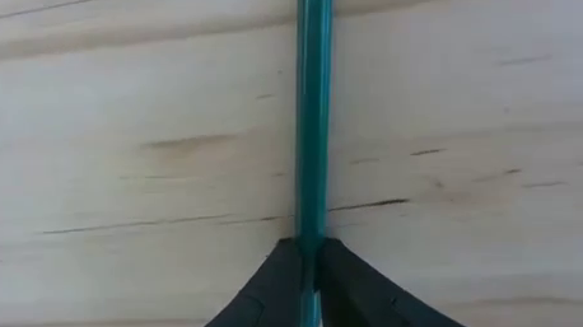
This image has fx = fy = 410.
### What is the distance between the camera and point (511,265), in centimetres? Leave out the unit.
10.3

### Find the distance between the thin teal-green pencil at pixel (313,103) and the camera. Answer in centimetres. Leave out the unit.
9.4

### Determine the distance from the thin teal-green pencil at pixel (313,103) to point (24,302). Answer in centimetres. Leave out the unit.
10.1

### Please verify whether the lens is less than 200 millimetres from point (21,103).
Yes.

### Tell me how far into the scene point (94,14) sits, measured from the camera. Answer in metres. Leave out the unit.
0.092

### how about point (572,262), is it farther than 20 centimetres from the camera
No.

